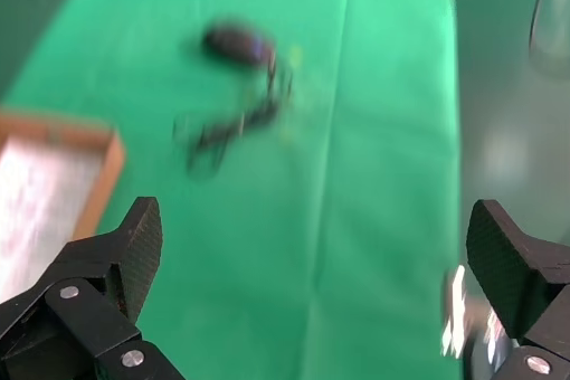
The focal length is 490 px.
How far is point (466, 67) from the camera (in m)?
0.65
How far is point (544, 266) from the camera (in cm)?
11.9
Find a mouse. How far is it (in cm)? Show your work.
Position in the image: (233, 40)
Edge pixels: (206, 32), (274, 55)
Size in pixels = sqrt((274 - 206)^2 + (55 - 32)^2) = 72 px
Real size: about 9.5 cm
Depth = focal length * real size / size in pixels = 490 * 9.5 / 72 = 64.7 cm
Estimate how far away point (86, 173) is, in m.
0.54
